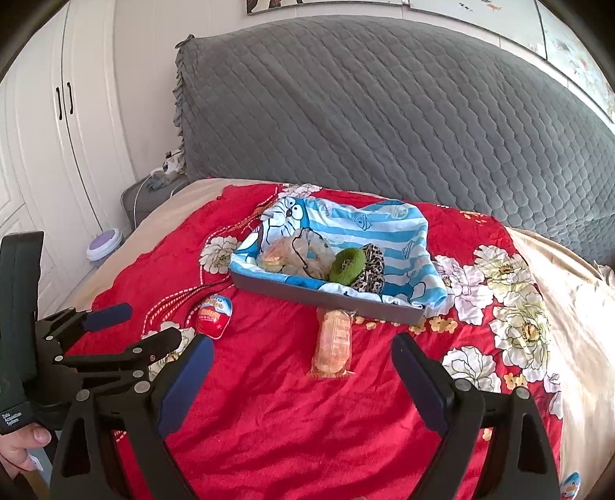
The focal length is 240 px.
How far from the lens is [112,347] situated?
262 millimetres

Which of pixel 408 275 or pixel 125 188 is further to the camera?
pixel 125 188

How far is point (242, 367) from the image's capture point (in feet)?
0.889

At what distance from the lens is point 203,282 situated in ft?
1.257

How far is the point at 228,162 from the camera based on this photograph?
75.6 centimetres

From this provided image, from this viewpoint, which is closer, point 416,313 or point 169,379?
point 169,379

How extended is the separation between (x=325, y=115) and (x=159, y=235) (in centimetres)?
54.8

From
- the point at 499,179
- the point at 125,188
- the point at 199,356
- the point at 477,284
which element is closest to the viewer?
the point at 199,356

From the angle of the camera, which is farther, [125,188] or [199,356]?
[125,188]

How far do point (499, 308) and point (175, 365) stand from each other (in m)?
0.435

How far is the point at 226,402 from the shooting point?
22.9 cm

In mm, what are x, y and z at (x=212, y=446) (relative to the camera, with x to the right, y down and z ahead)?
(-103, 209, 177)

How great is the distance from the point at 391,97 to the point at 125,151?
1.553 m

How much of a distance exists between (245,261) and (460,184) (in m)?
0.617

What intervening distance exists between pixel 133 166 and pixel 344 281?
163.3 cm

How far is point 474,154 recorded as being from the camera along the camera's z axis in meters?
0.520

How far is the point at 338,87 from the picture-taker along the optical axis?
55.6 cm

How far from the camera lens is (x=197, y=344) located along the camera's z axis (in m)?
0.091

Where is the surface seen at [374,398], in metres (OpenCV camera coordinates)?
(0.076, 0.166, 0.224)

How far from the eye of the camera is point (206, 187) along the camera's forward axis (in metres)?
0.717

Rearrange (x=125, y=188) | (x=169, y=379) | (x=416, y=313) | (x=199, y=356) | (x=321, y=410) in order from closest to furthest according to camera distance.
(x=169, y=379)
(x=199, y=356)
(x=321, y=410)
(x=416, y=313)
(x=125, y=188)

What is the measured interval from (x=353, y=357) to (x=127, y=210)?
1.170 meters

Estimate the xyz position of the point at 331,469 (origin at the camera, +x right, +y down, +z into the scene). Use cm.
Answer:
(2.5, 21.1, 15.7)
